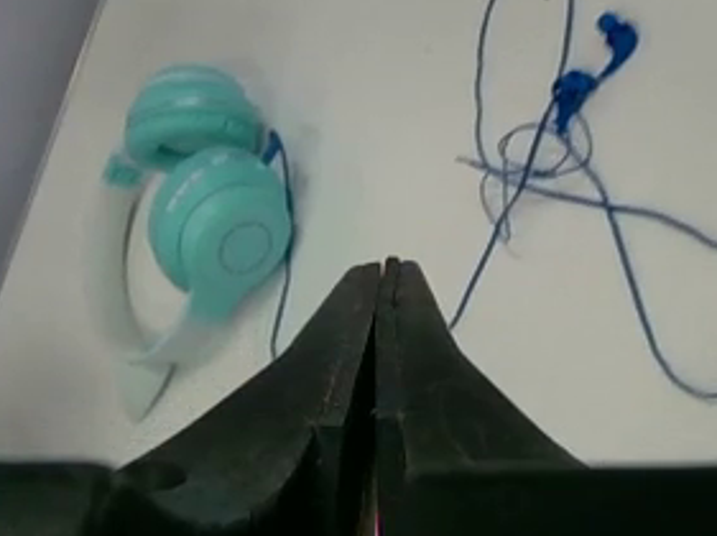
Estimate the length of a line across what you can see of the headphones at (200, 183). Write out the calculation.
Actual size ≈ 20.4 cm
Edges: (168, 381), (220, 68)
Size in the image = √((220 − 168)² + (381 − 68)²) = 317 px
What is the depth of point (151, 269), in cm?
69.4
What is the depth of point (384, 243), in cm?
57.0
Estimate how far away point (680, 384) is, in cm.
43.4
